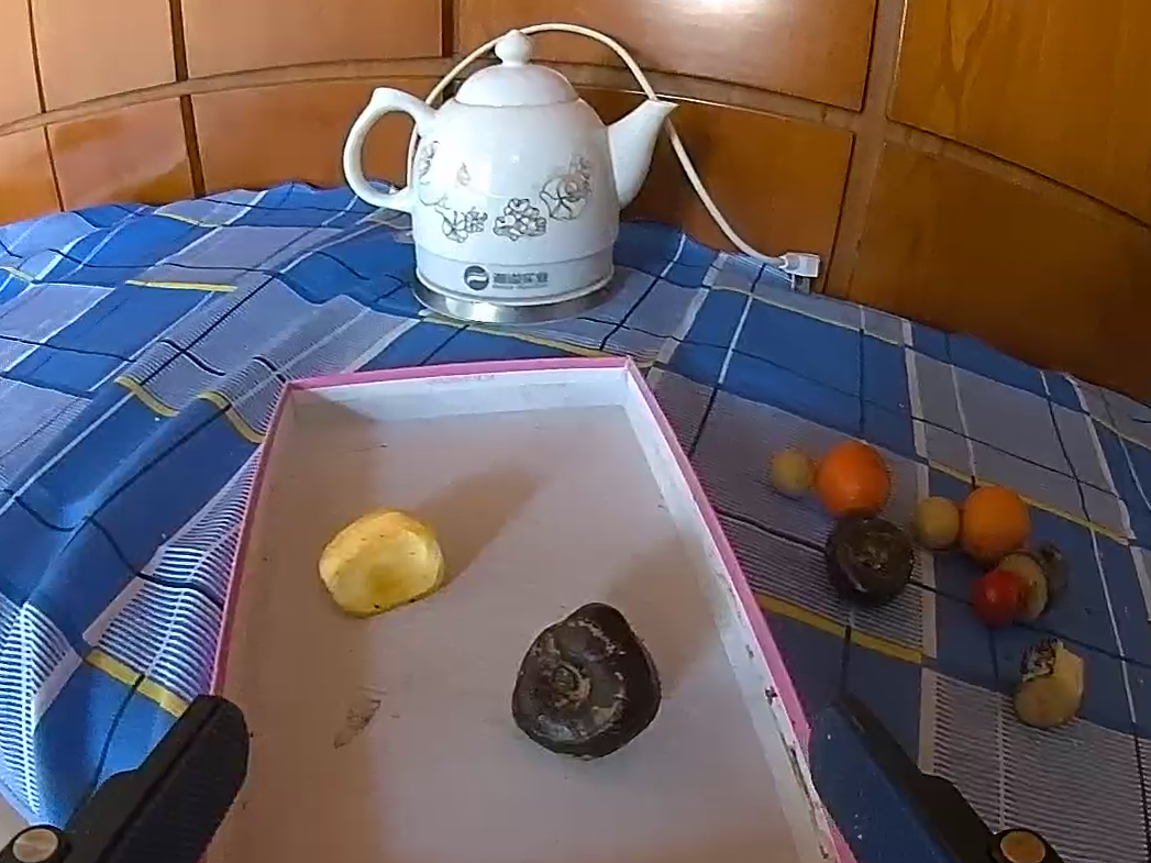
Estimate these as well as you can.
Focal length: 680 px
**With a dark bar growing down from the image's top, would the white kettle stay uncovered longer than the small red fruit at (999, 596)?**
no

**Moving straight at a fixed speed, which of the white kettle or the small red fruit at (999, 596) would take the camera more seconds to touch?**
the white kettle

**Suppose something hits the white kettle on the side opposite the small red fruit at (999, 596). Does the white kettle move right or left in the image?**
right

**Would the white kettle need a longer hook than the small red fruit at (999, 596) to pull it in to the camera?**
yes

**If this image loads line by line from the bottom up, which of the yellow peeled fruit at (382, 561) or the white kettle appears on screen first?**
the yellow peeled fruit

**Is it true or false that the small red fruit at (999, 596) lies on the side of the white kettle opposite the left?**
true

